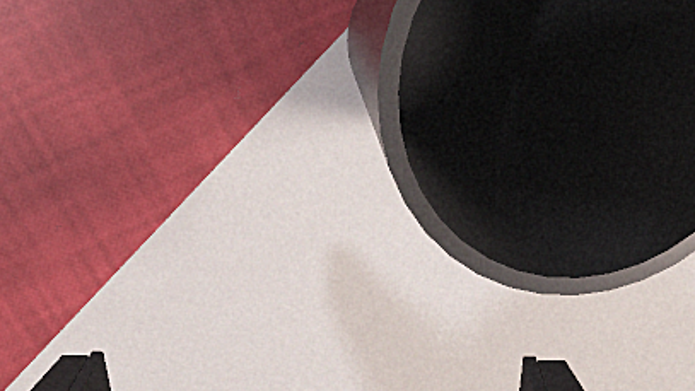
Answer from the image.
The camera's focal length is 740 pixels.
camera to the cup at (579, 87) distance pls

That's 0.168 meters.

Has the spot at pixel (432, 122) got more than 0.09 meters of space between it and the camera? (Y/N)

Y.

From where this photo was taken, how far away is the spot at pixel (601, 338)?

0.242 meters, roughly.

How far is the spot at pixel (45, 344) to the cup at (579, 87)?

Straight line: 0.164 meters.

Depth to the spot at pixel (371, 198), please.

0.218 meters from the camera.

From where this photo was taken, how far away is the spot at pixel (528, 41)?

The depth is 0.193 meters.

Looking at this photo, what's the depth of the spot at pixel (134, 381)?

About 0.223 meters from the camera.

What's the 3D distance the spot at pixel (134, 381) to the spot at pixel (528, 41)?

0.150 meters

